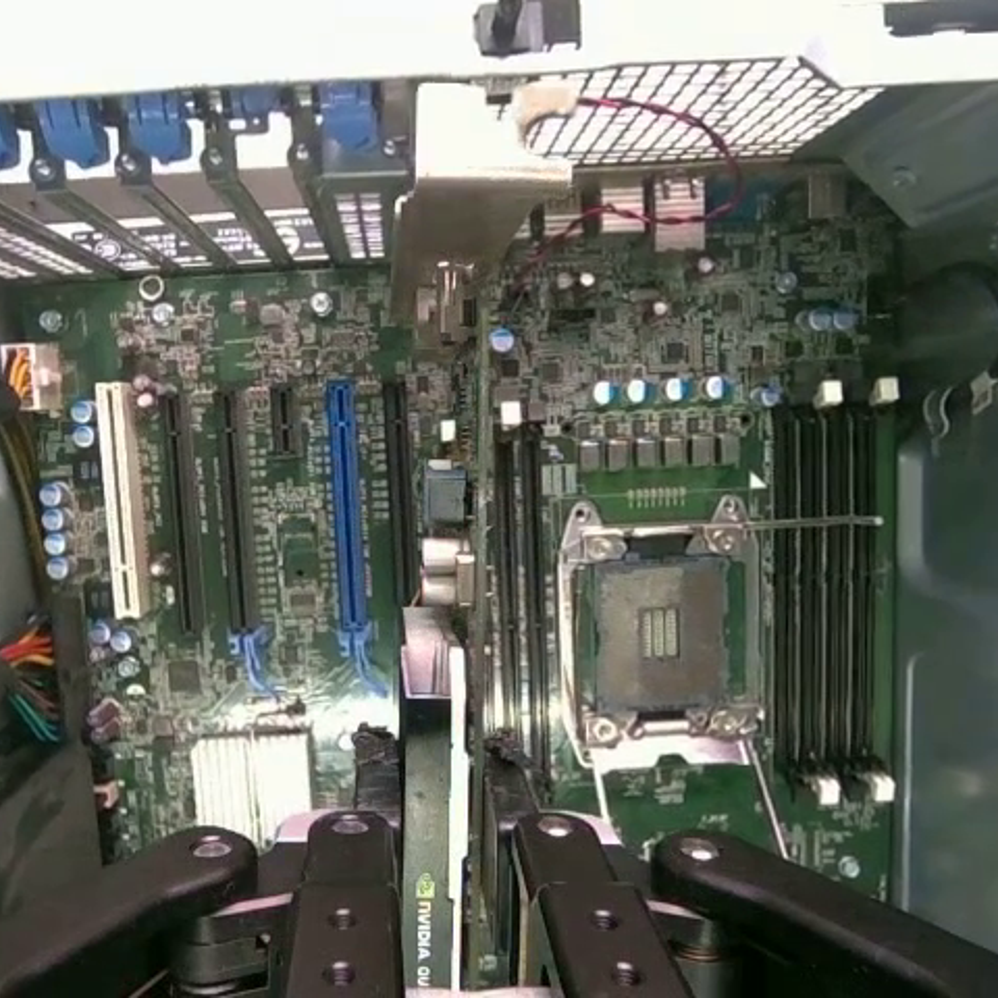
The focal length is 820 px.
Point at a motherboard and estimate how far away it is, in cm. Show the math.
Pixel: (639, 479)
Opposite edges: (46, 538), (893, 538)
Apparent size = 893 - 46 = 847 px
Physical size ≈ 31.7 cm
Distance = focal length · physical size / apparent size = 820 · 31.7 / 847 = 30.7 cm
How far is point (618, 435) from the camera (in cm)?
30.3
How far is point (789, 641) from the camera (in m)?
0.31
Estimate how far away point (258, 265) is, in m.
0.29
